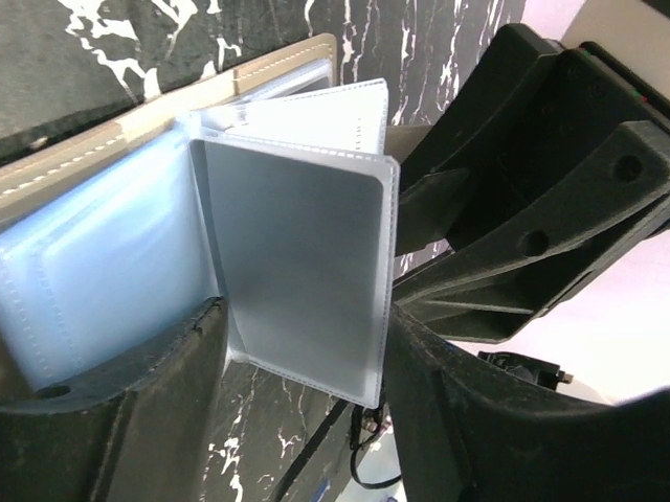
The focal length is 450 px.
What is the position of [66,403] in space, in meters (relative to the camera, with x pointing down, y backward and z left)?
(0.022, -0.063, 0.039)

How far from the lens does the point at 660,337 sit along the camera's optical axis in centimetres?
61.8

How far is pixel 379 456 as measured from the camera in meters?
0.49

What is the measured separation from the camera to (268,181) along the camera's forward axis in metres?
0.12

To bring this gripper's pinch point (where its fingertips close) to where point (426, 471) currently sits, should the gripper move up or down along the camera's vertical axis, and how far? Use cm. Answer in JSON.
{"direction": "down", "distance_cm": 2.6}

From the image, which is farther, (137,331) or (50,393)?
(137,331)

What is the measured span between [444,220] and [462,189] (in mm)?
18

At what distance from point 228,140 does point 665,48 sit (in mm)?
136

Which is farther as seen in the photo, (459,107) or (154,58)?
(459,107)

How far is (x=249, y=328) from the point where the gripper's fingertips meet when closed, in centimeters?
1.9

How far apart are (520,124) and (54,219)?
16.0 centimetres

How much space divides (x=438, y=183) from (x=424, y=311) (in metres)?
0.05

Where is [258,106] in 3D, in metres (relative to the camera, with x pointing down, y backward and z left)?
(-0.041, -0.127, 0.022)

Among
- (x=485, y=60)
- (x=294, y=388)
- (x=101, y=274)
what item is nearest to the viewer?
(x=101, y=274)

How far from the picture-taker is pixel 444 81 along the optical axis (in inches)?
12.73

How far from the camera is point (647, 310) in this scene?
1.999ft

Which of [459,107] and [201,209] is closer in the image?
[201,209]

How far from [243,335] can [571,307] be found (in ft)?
2.05

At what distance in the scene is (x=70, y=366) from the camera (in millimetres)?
99

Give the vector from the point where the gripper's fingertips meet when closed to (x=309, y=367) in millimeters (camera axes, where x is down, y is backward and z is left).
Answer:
(20, -1, -3)

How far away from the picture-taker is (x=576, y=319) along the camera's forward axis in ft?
2.18

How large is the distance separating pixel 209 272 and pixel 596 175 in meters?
0.12

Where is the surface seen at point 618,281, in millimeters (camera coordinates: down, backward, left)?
(41, -611, -370)

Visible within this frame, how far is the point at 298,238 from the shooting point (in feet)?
0.40

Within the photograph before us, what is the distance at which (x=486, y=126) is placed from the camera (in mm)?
168

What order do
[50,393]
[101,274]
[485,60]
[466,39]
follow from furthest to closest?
1. [466,39]
2. [485,60]
3. [101,274]
4. [50,393]

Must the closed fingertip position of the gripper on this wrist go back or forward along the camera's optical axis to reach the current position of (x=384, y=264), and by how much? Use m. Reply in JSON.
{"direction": "back", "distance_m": 0.032}
